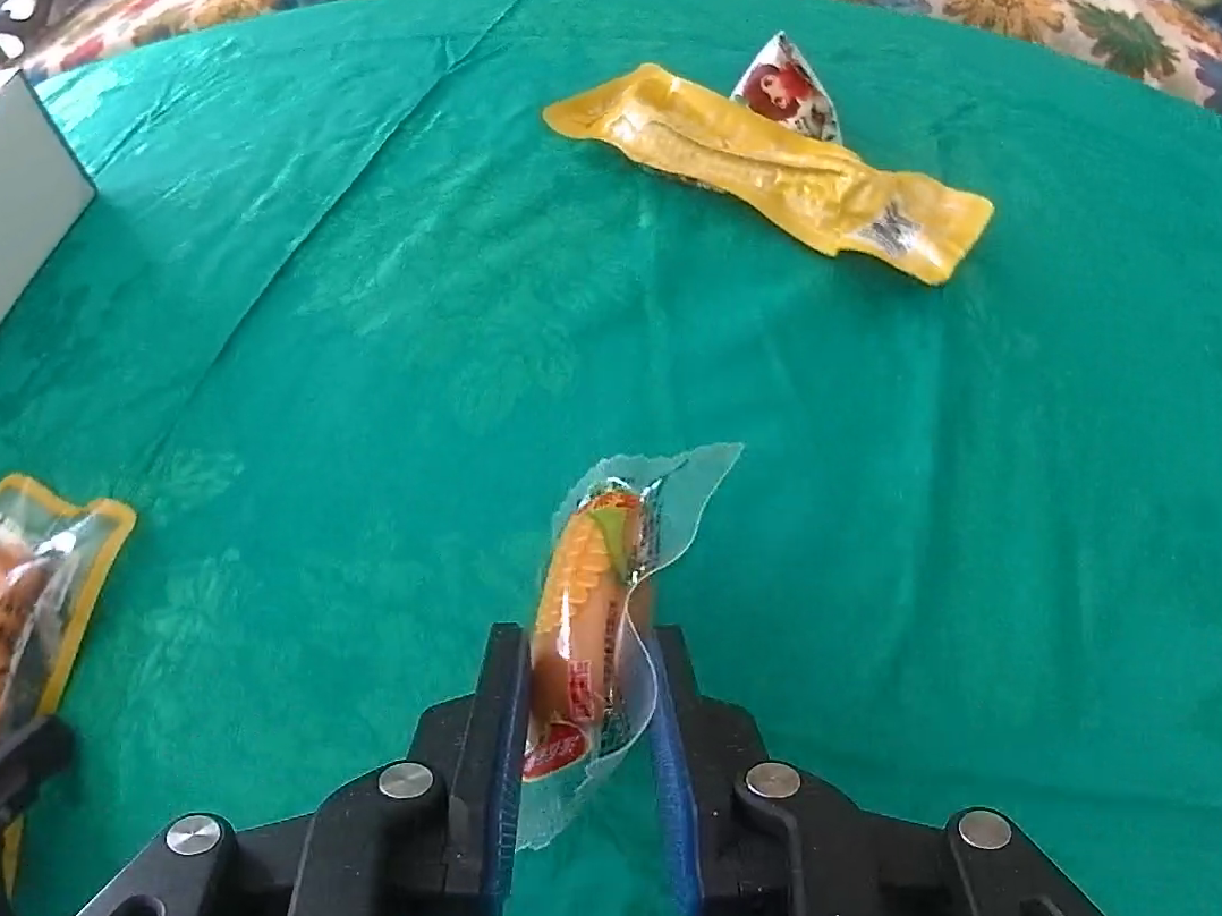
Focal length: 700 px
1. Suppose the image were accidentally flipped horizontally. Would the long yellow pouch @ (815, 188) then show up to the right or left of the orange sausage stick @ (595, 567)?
left
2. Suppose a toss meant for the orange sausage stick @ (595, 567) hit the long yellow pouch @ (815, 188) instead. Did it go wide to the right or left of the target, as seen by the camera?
right
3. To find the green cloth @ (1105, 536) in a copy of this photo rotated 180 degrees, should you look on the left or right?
left
